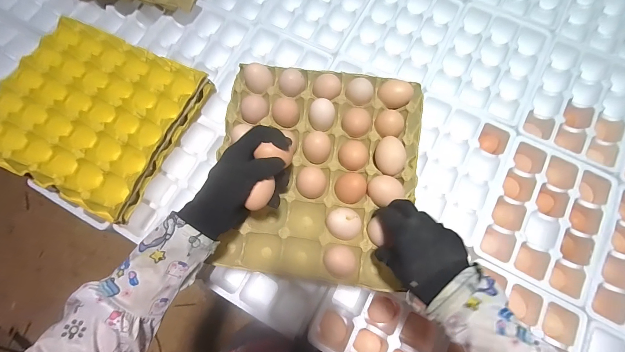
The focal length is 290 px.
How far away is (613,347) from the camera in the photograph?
0.44 m

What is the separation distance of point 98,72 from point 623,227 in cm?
96.8

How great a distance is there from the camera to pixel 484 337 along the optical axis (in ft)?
0.80

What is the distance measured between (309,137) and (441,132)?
29.2 centimetres

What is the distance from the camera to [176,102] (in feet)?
1.63

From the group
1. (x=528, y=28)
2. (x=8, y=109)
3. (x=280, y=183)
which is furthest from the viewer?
(x=528, y=28)

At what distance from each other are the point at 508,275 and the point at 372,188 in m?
0.29

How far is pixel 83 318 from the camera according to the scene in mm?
255

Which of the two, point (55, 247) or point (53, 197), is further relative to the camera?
point (55, 247)

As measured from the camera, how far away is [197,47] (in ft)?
2.02

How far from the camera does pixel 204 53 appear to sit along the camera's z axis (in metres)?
0.61

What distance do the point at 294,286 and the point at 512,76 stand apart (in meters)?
0.58

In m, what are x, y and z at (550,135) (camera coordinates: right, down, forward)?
(0.450, -0.077, 0.554)

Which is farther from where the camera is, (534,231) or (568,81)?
(568,81)

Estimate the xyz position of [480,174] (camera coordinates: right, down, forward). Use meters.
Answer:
(0.303, -0.002, 0.528)

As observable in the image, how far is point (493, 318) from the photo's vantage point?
24.8 centimetres

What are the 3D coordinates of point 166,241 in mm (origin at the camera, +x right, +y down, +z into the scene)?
(-139, 62, 279)

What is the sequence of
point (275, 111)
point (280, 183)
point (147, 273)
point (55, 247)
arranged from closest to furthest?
1. point (147, 273)
2. point (280, 183)
3. point (275, 111)
4. point (55, 247)

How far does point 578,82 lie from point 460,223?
391mm

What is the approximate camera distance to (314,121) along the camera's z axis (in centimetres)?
42.0

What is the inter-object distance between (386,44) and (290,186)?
40.6cm

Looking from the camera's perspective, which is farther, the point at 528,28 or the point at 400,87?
the point at 528,28

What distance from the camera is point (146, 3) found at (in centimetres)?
62.7
